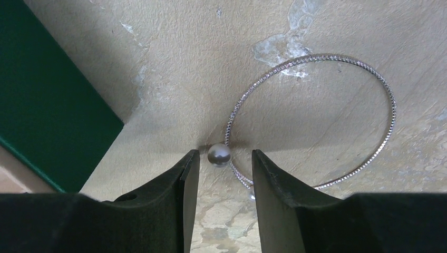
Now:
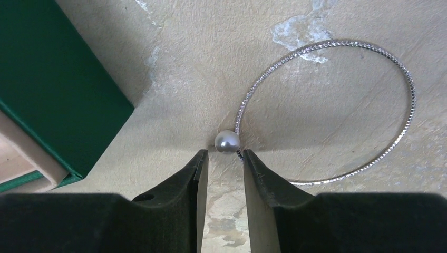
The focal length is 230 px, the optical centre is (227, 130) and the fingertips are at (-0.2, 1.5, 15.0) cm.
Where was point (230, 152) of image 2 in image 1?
[220, 163]
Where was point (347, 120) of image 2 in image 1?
[330, 130]
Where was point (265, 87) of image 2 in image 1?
[249, 101]
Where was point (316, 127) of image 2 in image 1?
[300, 137]
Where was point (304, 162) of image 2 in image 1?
[291, 171]
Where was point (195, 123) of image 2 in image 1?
[183, 137]
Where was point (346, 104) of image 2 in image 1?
[328, 115]
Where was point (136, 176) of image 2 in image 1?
[128, 189]
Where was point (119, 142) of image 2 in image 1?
[110, 157]
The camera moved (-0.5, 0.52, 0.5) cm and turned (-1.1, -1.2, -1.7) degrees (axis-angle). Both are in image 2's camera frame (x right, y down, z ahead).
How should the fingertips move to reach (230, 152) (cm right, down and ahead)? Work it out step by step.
In image 1: (220, 163)
Lens distortion: small
Corrected for the turn = (220, 163) rotated by (1.1, 1.2, 1.7) degrees = (224, 158)
Disparity in x = 224 - 230 = -6 px, too small to triangulate
Depth ≈ 15.0 cm
Right of the camera = (x - centre x) · depth / focal length = (230 - 227) · 15.0 / 230 = 0.2 cm
Down from the camera = (y - centre y) · depth / focal length = (152 - 130) · 15.0 / 230 = 1.4 cm
Offset = (right, down, depth) - fingertips = (0.2, 1.4, 15.0) - (-0.2, 1.5, 15.0) = (0.4, -0.1, 0.0) cm
Between the fingers? yes
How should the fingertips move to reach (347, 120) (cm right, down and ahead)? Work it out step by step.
In image 1: (330, 130)
Lens distortion: small, but the shift is too small to rely on once the turn is undone
Depth ≈ 14.1 cm
Right of the camera = (x - centre x) · depth / focal length = (347 - 227) · 14.1 / 230 = 7.4 cm
Down from the camera = (y - centre y) · depth / focal length = (120 - 130) · 14.1 / 230 = -0.6 cm
Offset = (right, down, depth) - fingertips = (7.4, -0.6, 14.1) - (-0.2, 1.5, 15.0) = (7.6, -2.1, -0.9) cm
Between the fingers? no
